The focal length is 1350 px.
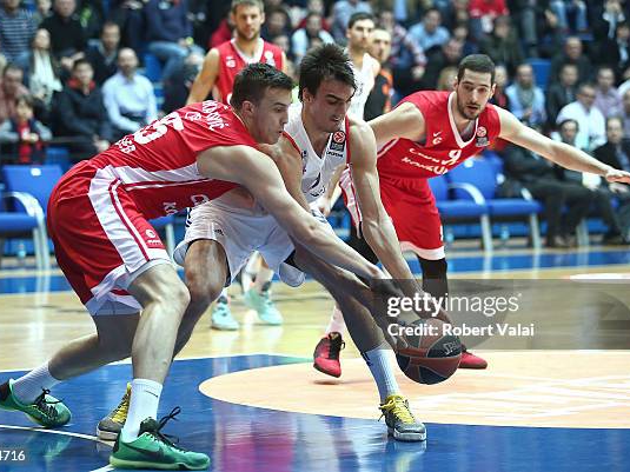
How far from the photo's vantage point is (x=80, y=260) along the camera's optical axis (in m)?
5.60

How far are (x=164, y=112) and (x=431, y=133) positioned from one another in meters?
8.70

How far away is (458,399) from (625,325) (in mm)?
3604

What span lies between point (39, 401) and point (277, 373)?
196 cm

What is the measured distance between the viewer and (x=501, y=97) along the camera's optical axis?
17.8m

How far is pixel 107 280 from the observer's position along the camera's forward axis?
5519 millimetres

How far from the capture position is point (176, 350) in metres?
5.92

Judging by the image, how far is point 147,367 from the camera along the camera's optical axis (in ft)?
17.2

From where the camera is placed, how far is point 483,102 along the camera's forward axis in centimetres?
777

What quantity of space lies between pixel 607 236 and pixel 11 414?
1294 centimetres

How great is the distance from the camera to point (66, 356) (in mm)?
6018

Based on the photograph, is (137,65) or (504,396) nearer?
(504,396)

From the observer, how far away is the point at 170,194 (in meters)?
5.74

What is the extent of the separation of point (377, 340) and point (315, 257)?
47 centimetres

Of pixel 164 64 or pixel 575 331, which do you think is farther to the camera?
pixel 164 64

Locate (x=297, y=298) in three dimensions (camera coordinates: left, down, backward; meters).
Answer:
(0.16, 0.56, -12.09)

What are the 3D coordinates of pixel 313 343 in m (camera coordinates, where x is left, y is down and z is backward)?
(0.01, 0.73, -9.19)

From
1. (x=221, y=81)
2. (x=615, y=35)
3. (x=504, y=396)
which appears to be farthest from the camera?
(x=615, y=35)

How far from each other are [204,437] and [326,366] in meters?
1.73

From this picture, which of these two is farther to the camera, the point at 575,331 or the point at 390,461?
the point at 575,331

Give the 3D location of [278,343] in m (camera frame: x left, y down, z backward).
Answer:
(0.25, 0.73, -9.19)

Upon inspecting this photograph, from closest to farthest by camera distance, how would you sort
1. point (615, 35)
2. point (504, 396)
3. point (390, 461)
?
point (390, 461) < point (504, 396) < point (615, 35)

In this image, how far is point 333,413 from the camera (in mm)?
6446
